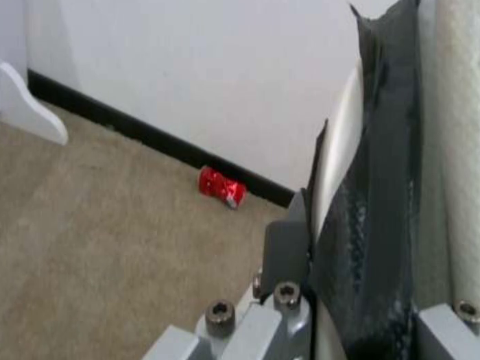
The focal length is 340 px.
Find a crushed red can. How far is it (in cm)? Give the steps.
Pixel: (222, 186)
Edges: (199, 176), (243, 198)
Span in pixels = √((243 − 199)² + (198 − 176)²) = 49 px
Real span ≈ 13.2 cm
Depth = focal length × real span ÷ span in pixels = 340 × 13.2 ÷ 49 = 91.6 cm
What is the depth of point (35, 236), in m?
0.681
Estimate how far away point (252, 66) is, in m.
0.873
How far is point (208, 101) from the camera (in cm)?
91.8
